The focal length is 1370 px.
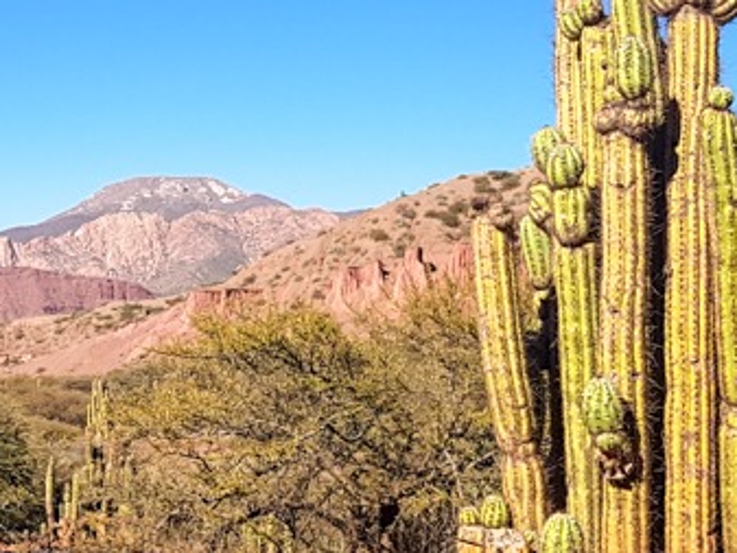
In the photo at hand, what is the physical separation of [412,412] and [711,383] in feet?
13.7

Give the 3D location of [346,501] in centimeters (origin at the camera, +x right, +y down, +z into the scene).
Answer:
(-22, 193, 1217)

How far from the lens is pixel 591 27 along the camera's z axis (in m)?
9.69

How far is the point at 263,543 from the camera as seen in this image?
12.4 metres

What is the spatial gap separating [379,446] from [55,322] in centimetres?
5760

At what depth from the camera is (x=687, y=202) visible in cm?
879

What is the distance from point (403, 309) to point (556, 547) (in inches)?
233

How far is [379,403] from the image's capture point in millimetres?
12556

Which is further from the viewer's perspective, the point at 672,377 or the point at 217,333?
the point at 217,333

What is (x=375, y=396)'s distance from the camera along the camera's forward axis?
12.6 m

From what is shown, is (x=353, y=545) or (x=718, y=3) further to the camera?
(x=353, y=545)

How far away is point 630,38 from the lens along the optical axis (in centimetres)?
894

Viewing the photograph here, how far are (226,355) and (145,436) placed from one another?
1556mm

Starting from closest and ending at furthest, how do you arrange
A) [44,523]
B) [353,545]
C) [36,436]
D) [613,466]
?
[613,466], [353,545], [44,523], [36,436]

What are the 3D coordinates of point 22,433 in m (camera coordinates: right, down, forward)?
(-6.74, 3.10, 26.37)

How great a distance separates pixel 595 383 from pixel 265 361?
16.2ft

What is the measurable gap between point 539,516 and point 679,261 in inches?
78.1

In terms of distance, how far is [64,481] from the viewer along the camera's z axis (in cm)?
2460

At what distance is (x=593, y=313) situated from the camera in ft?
30.5

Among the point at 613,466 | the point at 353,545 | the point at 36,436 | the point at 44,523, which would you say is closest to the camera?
the point at 613,466

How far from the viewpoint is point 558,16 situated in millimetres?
10055

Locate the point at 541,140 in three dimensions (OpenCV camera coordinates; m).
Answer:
(1.17, -0.95, 9.78)
